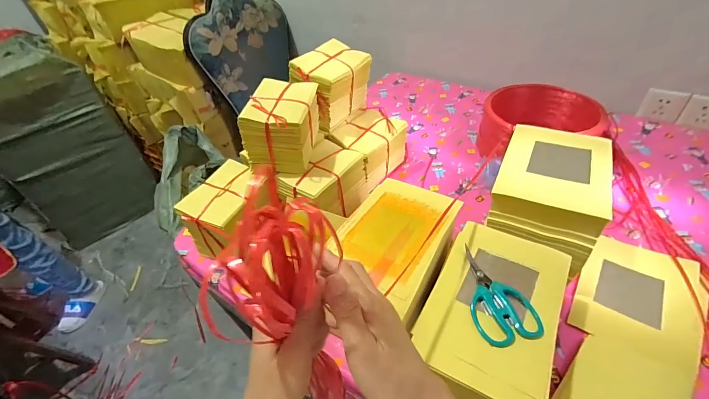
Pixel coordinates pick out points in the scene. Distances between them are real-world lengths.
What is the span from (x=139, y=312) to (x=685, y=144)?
1939mm

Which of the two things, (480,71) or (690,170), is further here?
(480,71)

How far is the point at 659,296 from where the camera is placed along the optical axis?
0.534 m

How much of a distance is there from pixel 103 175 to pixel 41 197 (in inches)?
10.31

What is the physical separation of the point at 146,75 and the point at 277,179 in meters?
1.230

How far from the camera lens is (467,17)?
1138 millimetres

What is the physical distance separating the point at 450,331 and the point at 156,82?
161.8 centimetres

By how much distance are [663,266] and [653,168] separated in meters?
0.317

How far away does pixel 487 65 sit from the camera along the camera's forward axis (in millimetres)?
1151

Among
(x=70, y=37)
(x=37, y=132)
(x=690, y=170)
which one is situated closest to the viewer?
(x=690, y=170)

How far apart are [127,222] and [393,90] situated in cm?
168.0

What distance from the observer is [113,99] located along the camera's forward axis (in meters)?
1.611

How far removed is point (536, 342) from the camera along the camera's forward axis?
1.337ft

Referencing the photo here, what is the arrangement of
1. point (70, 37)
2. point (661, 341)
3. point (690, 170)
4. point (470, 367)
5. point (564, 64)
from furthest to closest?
point (70, 37)
point (564, 64)
point (690, 170)
point (661, 341)
point (470, 367)

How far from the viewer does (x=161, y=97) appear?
1499 mm

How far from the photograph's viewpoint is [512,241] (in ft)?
1.712

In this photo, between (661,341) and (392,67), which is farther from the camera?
(392,67)

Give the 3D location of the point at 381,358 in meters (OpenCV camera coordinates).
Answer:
(0.019, 0.111, 0.227)

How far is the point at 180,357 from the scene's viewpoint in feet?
4.117

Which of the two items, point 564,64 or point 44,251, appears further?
point 44,251

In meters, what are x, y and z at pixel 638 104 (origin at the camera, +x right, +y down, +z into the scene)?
(0.774, -0.259, 0.885)

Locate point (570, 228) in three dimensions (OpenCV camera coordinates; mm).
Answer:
(328, 44, 493)

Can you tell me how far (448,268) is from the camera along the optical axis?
50.2 cm
